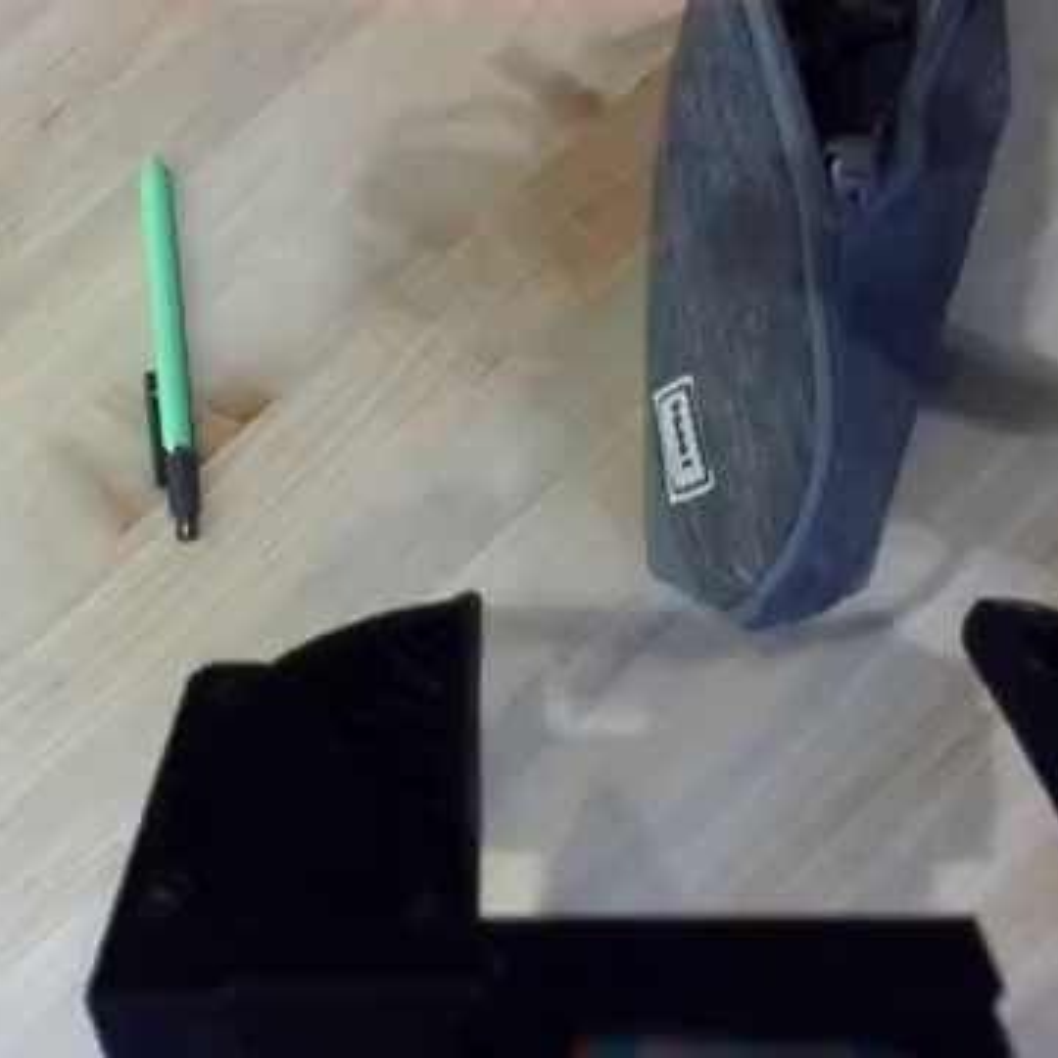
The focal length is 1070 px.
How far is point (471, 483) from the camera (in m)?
0.38
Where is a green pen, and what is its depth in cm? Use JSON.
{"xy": [171, 407], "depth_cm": 38.4}
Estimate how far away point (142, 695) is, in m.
0.38
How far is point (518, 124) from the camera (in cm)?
40.0
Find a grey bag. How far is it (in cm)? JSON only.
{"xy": [818, 324], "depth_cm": 28.7}
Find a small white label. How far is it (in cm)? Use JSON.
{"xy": [680, 436], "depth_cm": 33.6}
